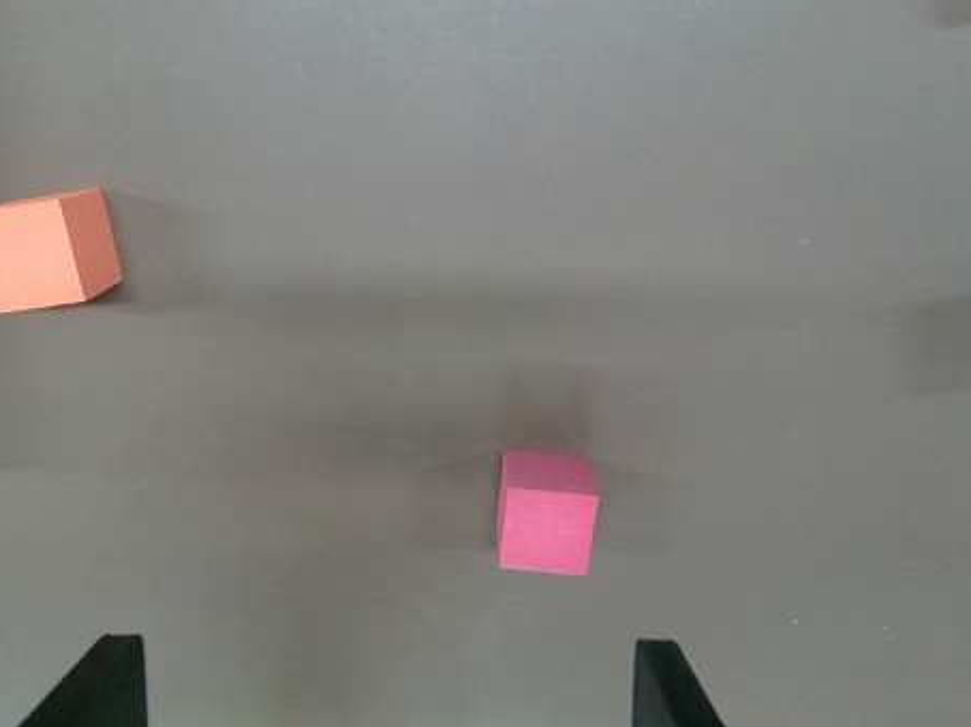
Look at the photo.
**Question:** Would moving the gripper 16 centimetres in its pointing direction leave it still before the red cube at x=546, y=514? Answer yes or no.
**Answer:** yes

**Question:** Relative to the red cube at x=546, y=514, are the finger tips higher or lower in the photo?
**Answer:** lower

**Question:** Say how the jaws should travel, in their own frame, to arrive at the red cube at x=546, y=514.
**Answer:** 7.4 centimetres to the right / 7.7 centimetres down / 35.9 centimetres forward

